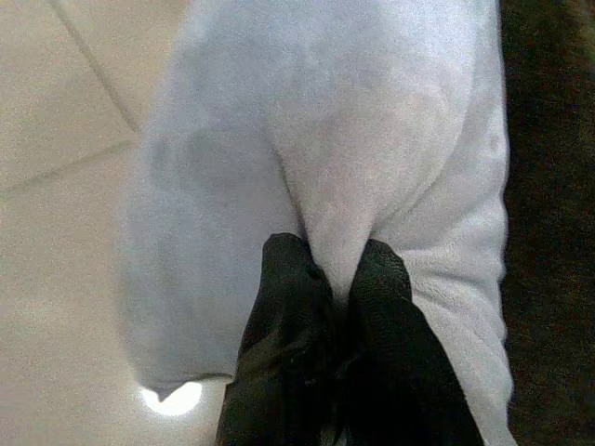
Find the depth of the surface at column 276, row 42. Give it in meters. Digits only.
0.112
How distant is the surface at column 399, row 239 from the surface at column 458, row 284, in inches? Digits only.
1.0
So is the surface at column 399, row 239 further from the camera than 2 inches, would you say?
Yes.
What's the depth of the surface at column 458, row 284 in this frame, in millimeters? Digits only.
103
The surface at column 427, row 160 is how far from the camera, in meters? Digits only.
0.094
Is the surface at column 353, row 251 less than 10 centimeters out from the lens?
Yes.
